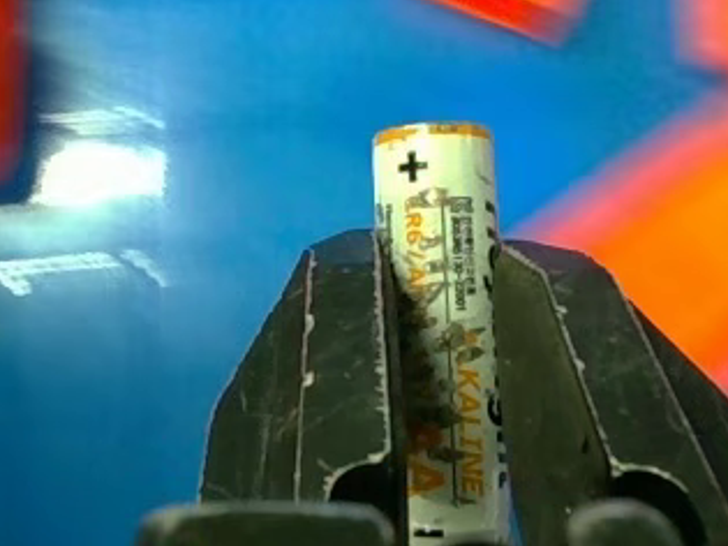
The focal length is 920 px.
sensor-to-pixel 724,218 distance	0.171 metres
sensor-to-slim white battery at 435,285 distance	0.102 metres
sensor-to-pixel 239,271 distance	0.174 metres
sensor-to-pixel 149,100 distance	0.178 metres
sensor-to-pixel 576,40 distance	0.180 metres
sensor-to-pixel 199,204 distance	0.176 metres
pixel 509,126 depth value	0.178 metres
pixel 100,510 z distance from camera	0.164 metres
